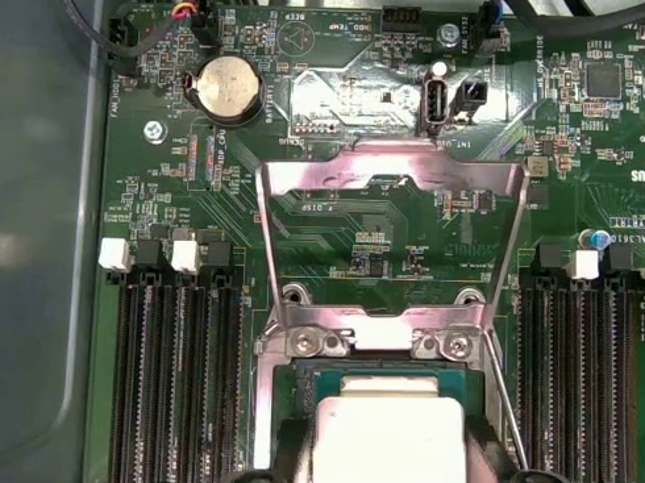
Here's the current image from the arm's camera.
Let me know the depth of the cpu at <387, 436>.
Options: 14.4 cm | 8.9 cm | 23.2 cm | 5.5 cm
14.4 cm
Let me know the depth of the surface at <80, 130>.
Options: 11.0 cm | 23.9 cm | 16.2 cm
16.2 cm
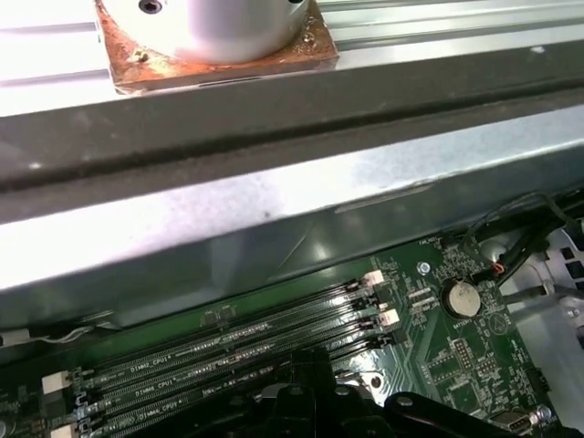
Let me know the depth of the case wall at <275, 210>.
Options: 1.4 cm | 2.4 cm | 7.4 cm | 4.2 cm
4.2 cm
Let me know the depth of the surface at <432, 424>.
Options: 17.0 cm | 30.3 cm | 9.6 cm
9.6 cm
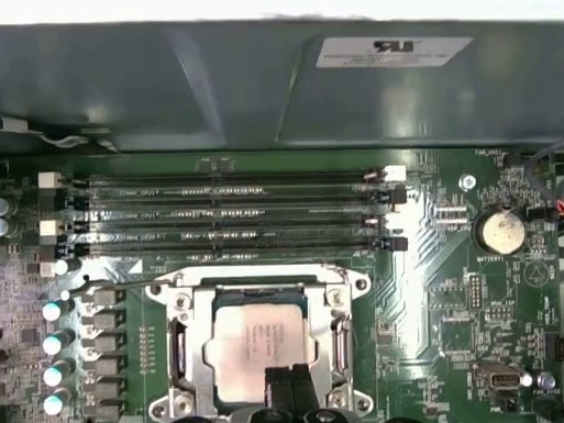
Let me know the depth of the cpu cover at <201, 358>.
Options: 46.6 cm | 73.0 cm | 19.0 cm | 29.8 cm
19.0 cm
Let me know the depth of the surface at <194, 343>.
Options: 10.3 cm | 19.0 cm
19.0 cm
